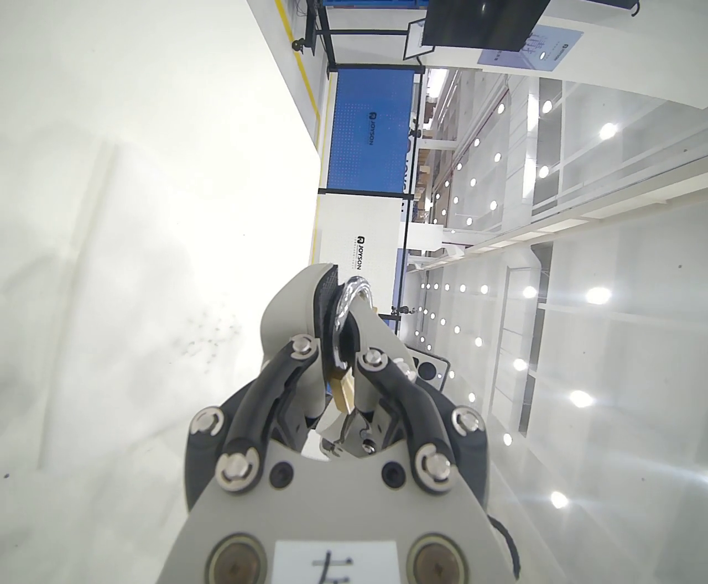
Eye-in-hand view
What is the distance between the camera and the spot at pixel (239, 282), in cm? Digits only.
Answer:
32.4
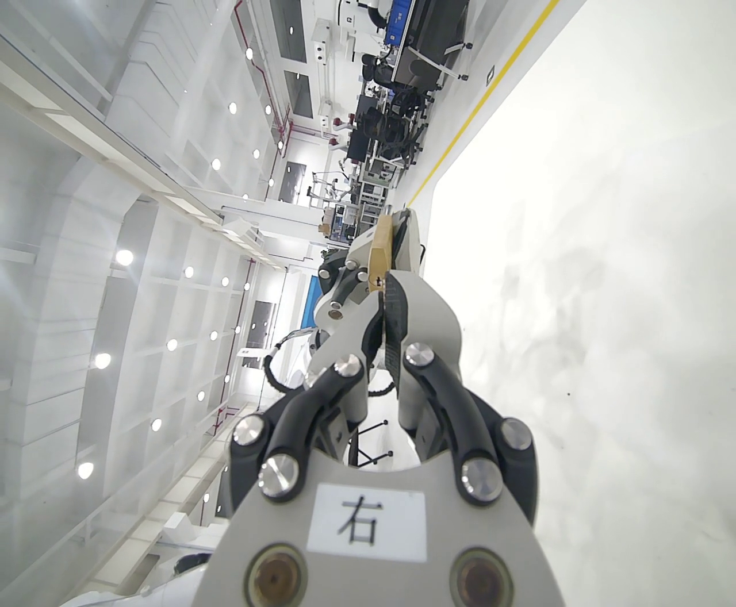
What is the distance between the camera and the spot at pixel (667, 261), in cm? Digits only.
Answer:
16.0
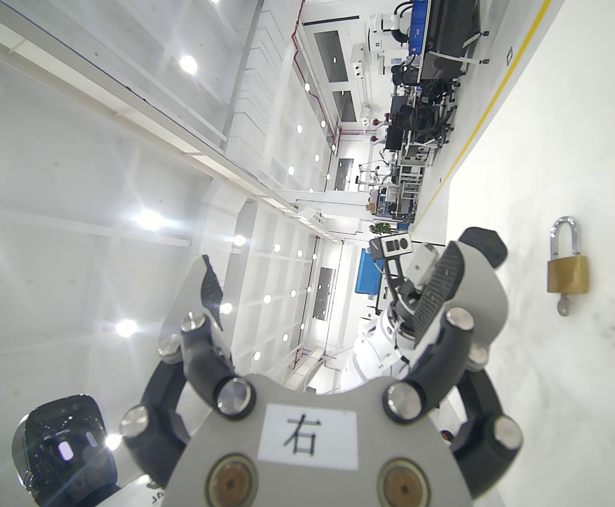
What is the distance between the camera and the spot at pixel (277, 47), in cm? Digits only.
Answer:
473.5
